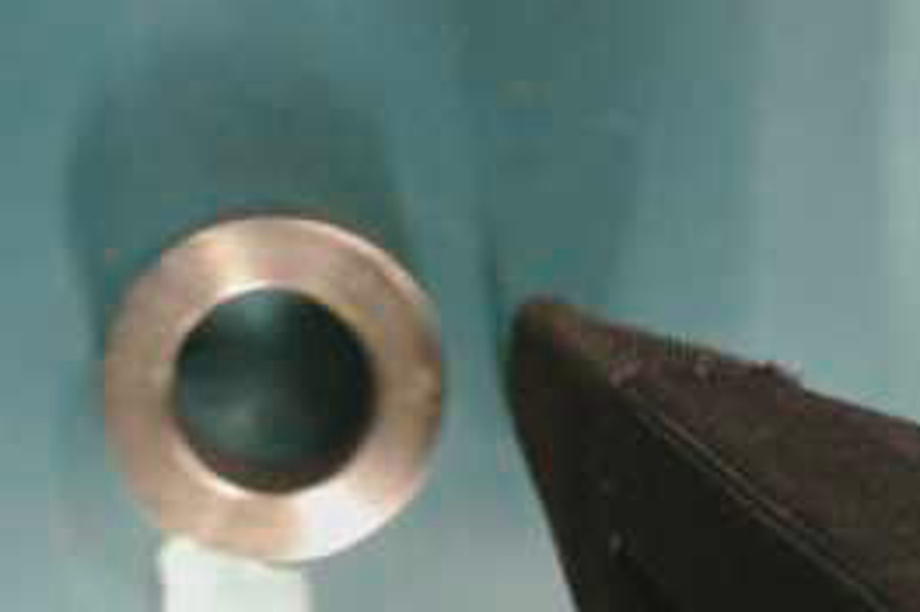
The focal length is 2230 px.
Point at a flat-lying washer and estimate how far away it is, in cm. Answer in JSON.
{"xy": [267, 386], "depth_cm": 16.8}
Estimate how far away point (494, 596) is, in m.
0.173
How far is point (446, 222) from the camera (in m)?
0.168
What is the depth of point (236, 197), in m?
0.168
